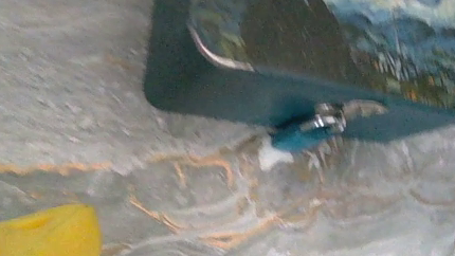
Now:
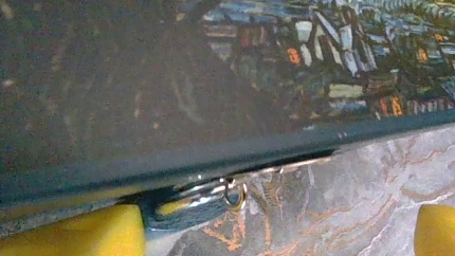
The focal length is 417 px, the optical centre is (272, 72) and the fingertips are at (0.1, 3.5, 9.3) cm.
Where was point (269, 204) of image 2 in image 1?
[325, 165]
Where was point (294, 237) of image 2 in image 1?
[336, 188]
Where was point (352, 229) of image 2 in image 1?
[371, 198]
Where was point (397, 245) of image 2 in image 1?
[398, 221]
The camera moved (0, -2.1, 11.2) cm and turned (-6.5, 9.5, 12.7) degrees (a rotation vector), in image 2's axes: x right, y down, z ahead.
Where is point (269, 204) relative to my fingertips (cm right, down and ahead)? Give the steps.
In image 1: (325, 165)
Lens distortion: small
With the camera's turn undone = (325, 165) rotated by (6.5, -9.5, -12.7) degrees = (269, 110)
Shift in y = 110 - 204 = -94 px
Pixels from centre = 110 - 72 = 38 px
Depth = (focal length × move down - pixels from centre × move ahead) / shift = (417 × (-2.1) - 38 × 11.2) / (-94) = (-875.7 - 425.6) / (-94) = -1301.3 / (-94) = 13.8 cm
Right of the camera = (x - centre x) × depth / focal length = (269 - 272) × 13.8 / 417 = -0.1 cm
Down from the camera = (y - centre y) × depth / focal length = (204 - 72) × 13.8 / 417 = 4.4 cm
From the fingertips = (right, down, depth) - fingertips = (-0.1, 4.4, 13.8) - (0.1, 3.5, 9.3) = (-0.2, 0.9, 4.5) cm
Is that point where the fingertips would close? no
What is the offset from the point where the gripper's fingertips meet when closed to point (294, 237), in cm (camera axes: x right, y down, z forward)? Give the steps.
In image 1: (336, 188)
Lens distortion: small
With the camera's turn undone = (336, 188) rotated by (6.5, -9.5, -12.7) degrees = (284, 129)
Shift in y = 129 - 237 = -108 px
Pixels from centre = 129 - 72 = 57 px
Depth = (focal length × move down - pixels from centre × move ahead) / shift = (417 × (-2.1) - 57 × 11.2) / (-108) = (-875.7 - 638.4) / (-108) = -1514.1 / (-108) = 14.0 cm
Right of the camera = (x - centre x) × depth / focal length = (294 - 272) × 14.0 / 417 = 0.7 cm
Down from the camera = (y - centre y) × depth / focal length = (237 - 72) × 14.0 / 417 = 5.5 cm
From the fingertips = (right, down, depth) - fingertips = (0.7, 5.5, 14.0) - (0.1, 3.5, 9.3) = (0.6, 2.0, 4.7) cm
Is that point where the fingertips would close? no
